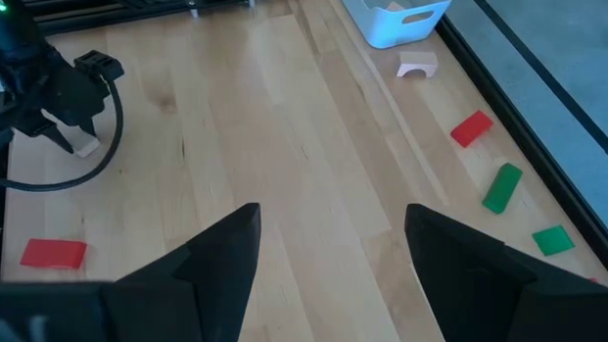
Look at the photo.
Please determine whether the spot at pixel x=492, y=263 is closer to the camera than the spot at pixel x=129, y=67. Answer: yes
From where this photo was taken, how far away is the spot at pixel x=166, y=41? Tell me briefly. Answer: Along the camera's viewing axis, the spot at pixel x=166, y=41 is 54.2 cm out.
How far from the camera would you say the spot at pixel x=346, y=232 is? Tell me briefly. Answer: In camera coordinates, the spot at pixel x=346, y=232 has a depth of 41.5 cm.
